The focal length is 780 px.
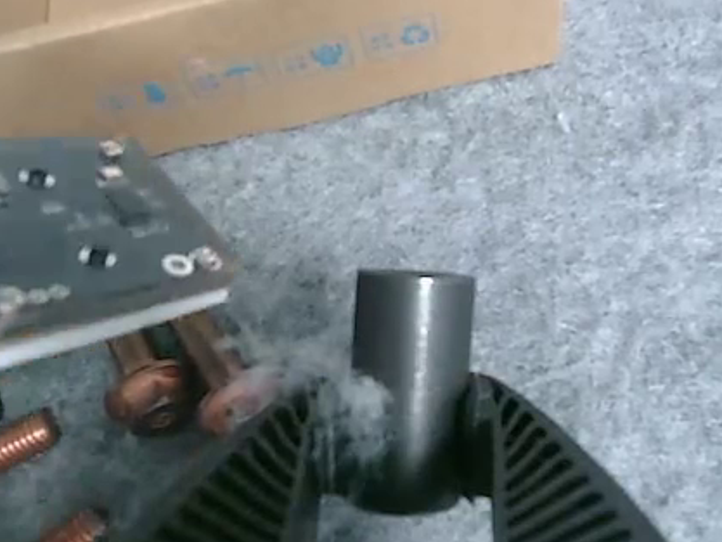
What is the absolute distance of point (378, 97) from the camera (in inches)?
8.50

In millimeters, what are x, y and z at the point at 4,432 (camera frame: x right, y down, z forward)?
(-83, 37, 195)

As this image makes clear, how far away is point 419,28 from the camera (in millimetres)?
194

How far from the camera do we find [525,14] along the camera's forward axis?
19.5 cm

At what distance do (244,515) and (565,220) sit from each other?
0.12 m

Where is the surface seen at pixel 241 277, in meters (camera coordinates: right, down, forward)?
(-0.030, 0.002, 0.206)

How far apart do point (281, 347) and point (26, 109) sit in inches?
3.37

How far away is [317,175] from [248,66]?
0.112 ft

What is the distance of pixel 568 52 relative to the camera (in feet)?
0.70

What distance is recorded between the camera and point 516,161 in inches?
8.01

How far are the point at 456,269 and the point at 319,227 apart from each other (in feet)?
0.13

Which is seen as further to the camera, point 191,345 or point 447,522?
point 191,345

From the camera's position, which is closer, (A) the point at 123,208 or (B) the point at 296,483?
(B) the point at 296,483

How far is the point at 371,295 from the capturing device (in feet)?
0.40

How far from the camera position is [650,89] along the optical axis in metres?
0.20

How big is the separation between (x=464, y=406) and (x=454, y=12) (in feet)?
0.36

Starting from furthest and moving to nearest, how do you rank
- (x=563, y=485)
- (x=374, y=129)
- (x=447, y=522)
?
(x=374, y=129) > (x=447, y=522) > (x=563, y=485)

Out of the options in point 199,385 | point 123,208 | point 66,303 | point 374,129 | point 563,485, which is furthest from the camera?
point 374,129

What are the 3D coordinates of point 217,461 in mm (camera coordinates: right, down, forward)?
(-18, 24, 102)

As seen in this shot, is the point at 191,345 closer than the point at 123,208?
No

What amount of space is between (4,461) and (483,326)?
115 millimetres

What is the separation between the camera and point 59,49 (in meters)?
0.19

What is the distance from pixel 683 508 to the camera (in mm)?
160
